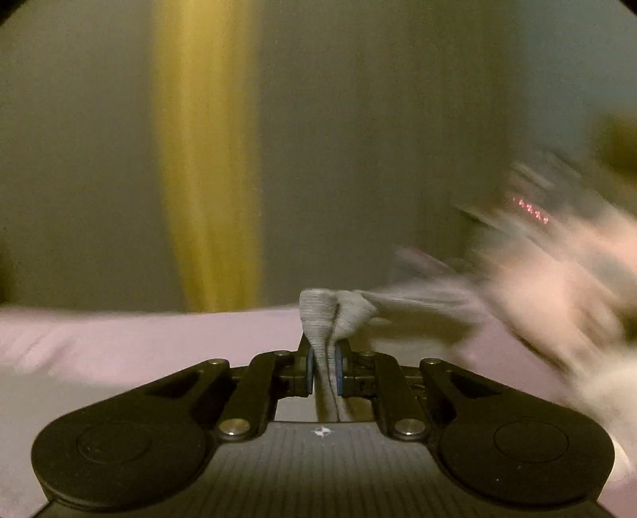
[request] How far away does pixel [544, 299] sit from the point where this was shot?
[reply] 33.8 cm
[request] Which is closest to the camera between pixel [491, 140] and pixel [206, 475]?
[reply] Pixel [206, 475]
[request] Check which of pixel [443, 183] and pixel [448, 491] is farther from the camera.
[reply] Pixel [443, 183]
